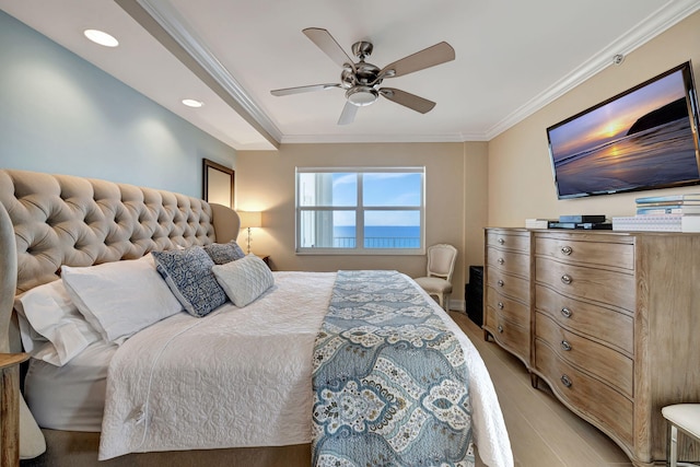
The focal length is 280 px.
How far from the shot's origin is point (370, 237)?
4.23 m

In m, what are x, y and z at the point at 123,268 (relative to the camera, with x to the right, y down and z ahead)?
(-1.20, 0.19, 1.47)

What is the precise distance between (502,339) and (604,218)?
4.20 feet

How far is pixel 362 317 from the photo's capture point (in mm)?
1482

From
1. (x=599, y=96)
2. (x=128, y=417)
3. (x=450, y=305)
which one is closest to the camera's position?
(x=128, y=417)

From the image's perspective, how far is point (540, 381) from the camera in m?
2.11

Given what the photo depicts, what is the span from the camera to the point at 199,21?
1.73 meters

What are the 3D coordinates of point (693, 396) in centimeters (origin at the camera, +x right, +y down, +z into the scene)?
(157, 75, 127)

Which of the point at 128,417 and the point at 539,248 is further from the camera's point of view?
the point at 539,248

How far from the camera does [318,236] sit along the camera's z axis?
429 centimetres

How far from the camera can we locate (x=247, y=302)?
179cm

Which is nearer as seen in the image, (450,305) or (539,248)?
(539,248)

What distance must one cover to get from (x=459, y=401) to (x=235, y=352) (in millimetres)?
916

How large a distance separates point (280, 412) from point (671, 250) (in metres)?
1.85

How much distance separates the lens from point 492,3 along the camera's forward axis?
160cm

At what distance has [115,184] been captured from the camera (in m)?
1.87

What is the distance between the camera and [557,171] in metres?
2.54

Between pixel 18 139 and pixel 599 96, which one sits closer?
pixel 18 139

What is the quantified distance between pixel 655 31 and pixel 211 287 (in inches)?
125

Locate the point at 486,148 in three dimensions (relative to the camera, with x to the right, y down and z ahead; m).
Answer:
(1.92, -1.20, 3.92)

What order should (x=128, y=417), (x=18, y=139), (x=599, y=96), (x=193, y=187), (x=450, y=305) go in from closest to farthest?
(x=128, y=417) < (x=18, y=139) < (x=599, y=96) < (x=193, y=187) < (x=450, y=305)

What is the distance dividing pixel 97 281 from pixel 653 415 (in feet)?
8.60

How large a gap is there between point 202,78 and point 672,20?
9.99 ft
